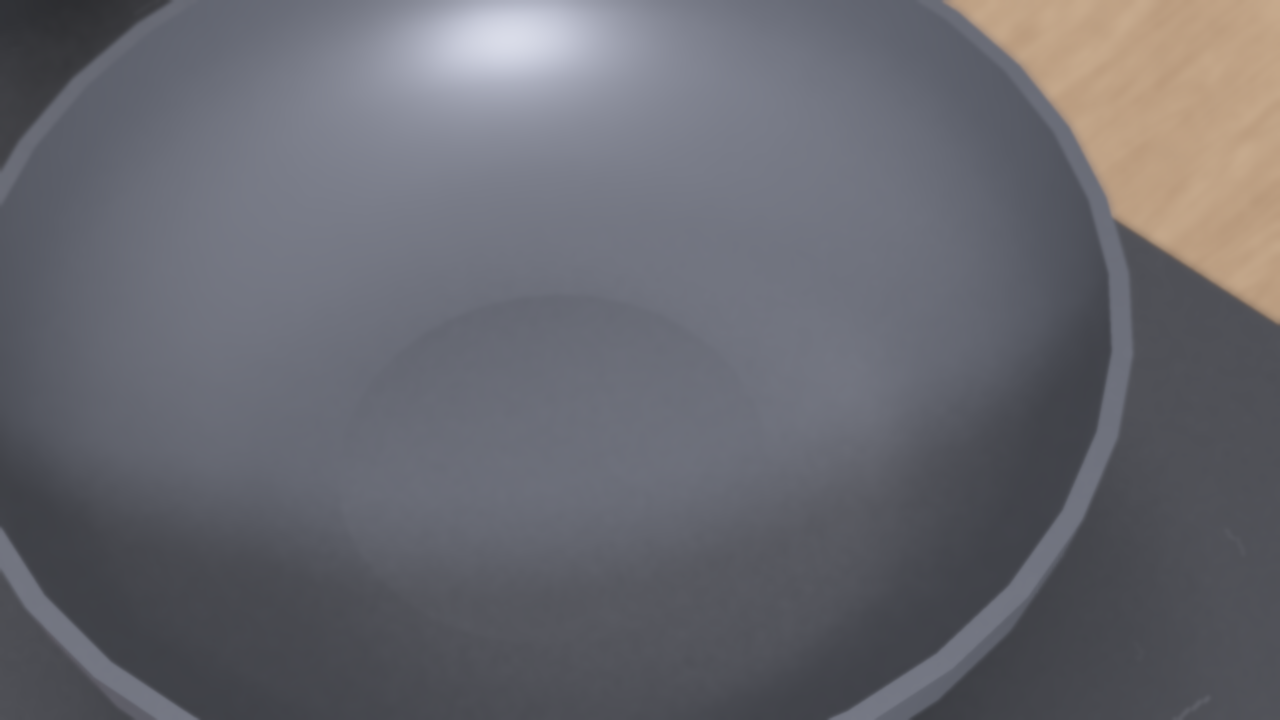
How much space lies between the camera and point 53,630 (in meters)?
0.318

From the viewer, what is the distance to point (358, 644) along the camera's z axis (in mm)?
367

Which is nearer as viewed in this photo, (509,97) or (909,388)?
(909,388)

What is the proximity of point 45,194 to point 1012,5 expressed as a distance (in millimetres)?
1349

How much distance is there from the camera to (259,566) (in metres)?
0.375

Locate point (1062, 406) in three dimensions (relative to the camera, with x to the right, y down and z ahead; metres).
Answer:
(0.064, 0.007, 0.359)

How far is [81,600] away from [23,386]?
0.130 ft

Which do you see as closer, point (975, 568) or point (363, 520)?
point (975, 568)

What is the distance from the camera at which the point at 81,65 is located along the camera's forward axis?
0.455 m

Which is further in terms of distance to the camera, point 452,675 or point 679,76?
point 679,76

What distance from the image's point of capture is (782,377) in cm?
39.8

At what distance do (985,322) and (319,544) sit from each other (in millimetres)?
113

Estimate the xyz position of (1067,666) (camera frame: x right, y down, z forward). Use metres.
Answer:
(0.066, 0.048, 0.368)

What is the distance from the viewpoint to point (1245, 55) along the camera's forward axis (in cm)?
162.4

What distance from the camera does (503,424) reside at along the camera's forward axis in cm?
39.4

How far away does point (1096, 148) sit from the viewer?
1573mm

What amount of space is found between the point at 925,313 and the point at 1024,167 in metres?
0.030

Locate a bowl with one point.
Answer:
(549,358)
